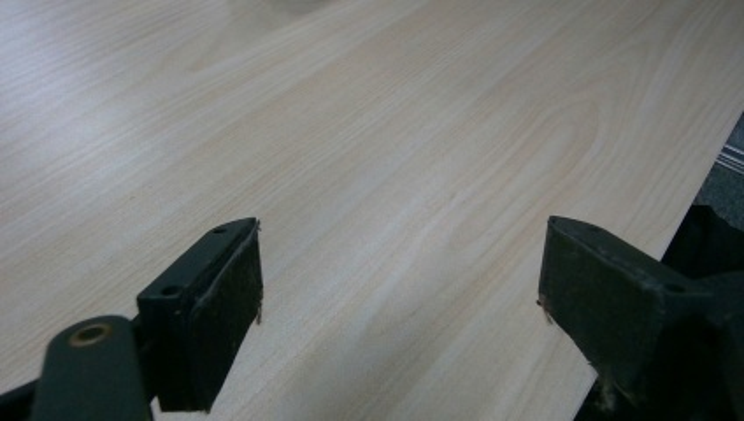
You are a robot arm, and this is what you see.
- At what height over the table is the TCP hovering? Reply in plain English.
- The tips are 3.9 centimetres up.
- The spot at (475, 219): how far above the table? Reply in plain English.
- Its height is 0.0 centimetres.
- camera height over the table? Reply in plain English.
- The camera is at 13.6 centimetres.
